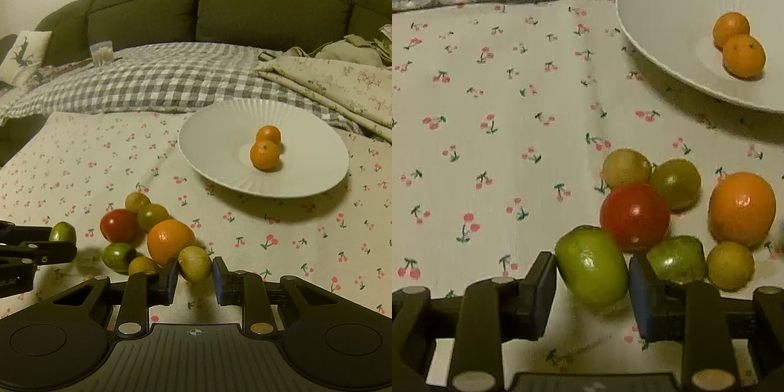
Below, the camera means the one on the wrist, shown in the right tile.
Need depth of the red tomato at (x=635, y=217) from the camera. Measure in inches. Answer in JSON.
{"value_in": 8.0}
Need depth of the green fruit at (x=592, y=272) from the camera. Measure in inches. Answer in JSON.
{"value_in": 5.8}
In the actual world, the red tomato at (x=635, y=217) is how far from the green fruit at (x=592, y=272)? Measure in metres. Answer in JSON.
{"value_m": 0.061}
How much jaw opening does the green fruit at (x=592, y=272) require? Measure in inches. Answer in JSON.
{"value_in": 1.0}
